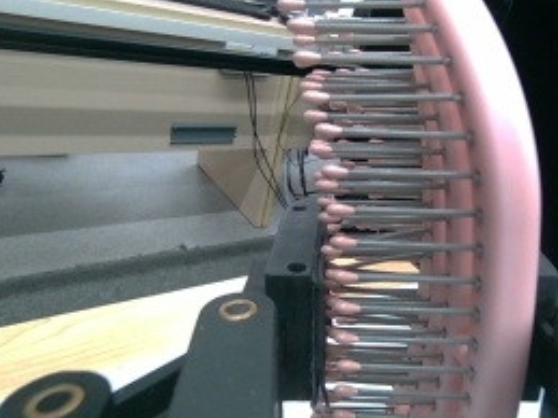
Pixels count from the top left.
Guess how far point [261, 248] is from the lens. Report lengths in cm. 169 centimeters
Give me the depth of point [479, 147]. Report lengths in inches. 3 inches
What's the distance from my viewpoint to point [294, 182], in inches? 73 inches
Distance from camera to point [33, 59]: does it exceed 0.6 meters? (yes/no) yes
